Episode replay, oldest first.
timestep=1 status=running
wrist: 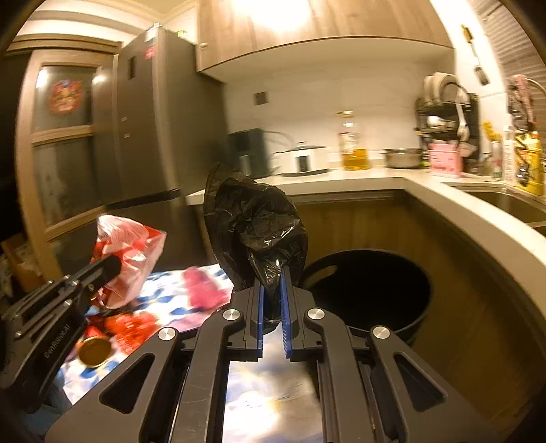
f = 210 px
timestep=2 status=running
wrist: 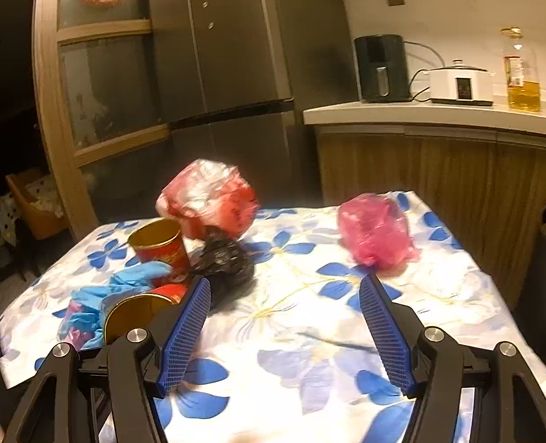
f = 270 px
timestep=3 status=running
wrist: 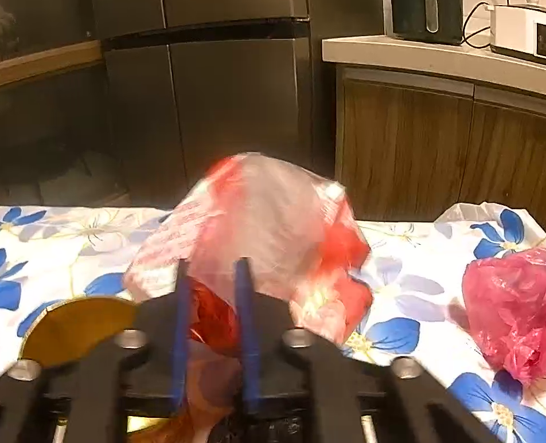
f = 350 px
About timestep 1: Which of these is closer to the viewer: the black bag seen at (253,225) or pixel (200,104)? black bag seen at (253,225)
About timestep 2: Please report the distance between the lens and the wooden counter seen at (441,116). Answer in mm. 622
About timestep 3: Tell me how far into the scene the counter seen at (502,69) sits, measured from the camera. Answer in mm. 524
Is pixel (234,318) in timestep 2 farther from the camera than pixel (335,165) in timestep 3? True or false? False
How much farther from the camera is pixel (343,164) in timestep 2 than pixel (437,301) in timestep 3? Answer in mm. 643
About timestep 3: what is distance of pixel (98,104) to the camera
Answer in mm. 1074
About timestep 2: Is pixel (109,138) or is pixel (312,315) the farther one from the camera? pixel (109,138)
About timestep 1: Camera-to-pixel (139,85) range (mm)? 723
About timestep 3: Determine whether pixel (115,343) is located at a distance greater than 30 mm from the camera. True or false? True
